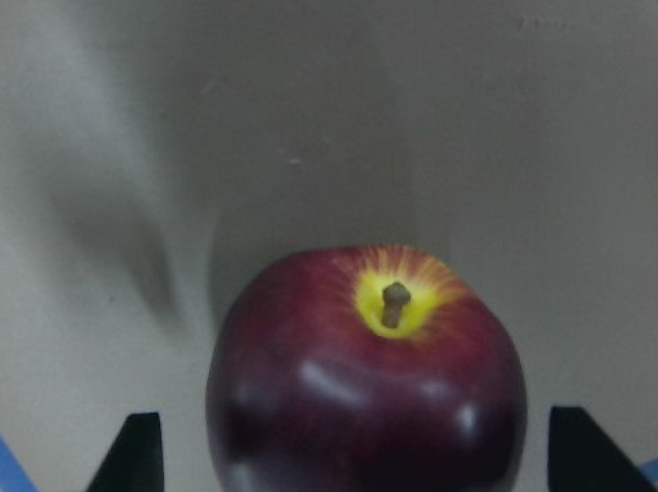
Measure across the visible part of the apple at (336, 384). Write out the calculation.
Physical size ≈ 8.4 cm
Edge pixels: (207, 384), (523, 384)
Apparent size = 523 − 207 = 316 px
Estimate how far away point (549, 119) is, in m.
0.191
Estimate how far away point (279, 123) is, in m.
0.186
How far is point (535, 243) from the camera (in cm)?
20.3
